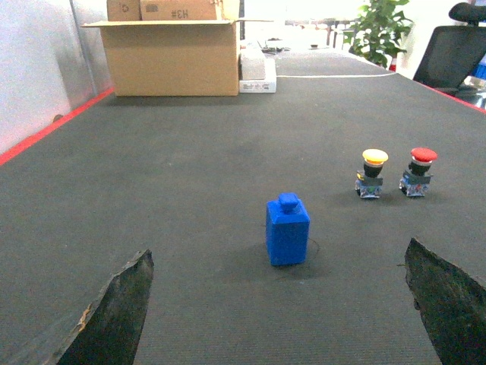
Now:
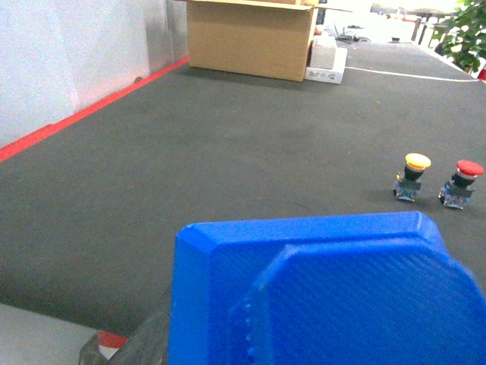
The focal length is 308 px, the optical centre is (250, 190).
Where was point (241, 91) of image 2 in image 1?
[176, 114]
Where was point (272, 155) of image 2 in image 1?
[224, 176]
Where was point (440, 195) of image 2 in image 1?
[401, 186]
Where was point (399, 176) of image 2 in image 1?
[359, 175]
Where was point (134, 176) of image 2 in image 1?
[67, 230]
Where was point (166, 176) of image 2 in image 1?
[107, 222]
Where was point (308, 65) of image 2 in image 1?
[240, 78]
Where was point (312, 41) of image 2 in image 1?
[240, 54]
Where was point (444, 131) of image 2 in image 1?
[383, 123]
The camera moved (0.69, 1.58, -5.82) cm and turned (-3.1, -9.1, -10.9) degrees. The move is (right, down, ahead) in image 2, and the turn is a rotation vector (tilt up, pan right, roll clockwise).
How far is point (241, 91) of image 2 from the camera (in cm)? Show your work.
Same point in image 1: (176, 114)
Lens distortion: small
Corrected for the turn = (176, 114) rotated by (3.1, 9.1, 10.9) degrees = (242, 90)
Disparity in x = 242 − 241 = 1 px, too small to triangulate
Estimated depth ≈ 102.7 cm
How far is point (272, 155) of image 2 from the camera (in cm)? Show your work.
Same point in image 1: (224, 176)
Lens distortion: small
Corrected for the turn = (224, 176) rotated by (3.1, 9.1, 10.9) degrees = (277, 159)
Disparity in x = 277 − 272 = 5 px, too small to triangulate
Estimated depth ≈ 67.2 cm
